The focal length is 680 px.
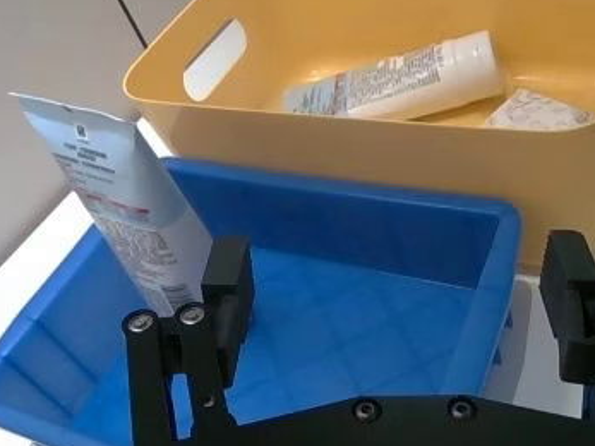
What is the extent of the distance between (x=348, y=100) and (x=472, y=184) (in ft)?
0.602

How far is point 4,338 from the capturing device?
0.374 meters

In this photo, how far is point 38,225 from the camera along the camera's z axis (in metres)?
0.565

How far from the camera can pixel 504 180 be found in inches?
12.89

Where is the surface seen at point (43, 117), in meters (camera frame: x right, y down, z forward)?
(-0.114, -0.048, 0.317)

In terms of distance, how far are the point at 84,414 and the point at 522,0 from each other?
1.282 feet

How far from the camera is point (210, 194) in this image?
431mm

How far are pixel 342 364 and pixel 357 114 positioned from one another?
0.195 metres

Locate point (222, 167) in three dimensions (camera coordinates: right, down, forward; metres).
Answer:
(-0.045, -0.034, 0.419)

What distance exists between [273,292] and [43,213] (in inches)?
9.50

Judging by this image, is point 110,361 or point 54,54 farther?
point 54,54

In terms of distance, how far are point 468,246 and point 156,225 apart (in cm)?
16.0

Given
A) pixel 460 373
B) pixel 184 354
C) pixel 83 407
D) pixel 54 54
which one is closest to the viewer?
pixel 184 354

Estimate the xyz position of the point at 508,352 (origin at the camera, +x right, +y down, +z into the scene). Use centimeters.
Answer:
(11.2, 6.9, 35.3)

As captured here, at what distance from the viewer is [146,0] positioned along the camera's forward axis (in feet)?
2.045

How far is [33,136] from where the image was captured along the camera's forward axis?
0.552 metres

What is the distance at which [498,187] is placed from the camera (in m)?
0.333

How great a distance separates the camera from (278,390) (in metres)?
0.380

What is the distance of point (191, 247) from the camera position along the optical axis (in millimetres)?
344

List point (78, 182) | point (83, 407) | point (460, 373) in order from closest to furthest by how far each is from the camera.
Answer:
point (460, 373)
point (78, 182)
point (83, 407)

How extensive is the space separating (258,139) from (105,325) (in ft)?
0.474

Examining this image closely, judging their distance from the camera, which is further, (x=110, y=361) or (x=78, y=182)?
(x=110, y=361)
